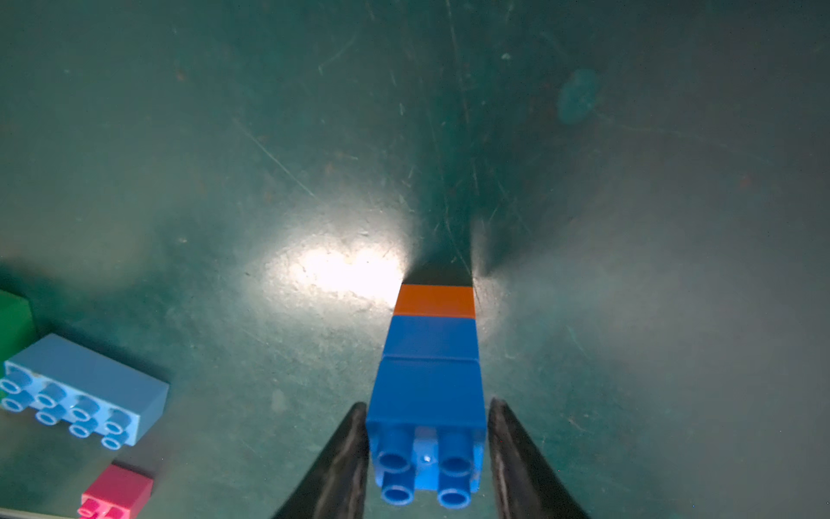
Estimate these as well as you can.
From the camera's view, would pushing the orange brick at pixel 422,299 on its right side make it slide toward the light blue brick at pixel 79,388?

yes

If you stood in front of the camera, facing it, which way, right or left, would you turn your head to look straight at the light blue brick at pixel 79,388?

right

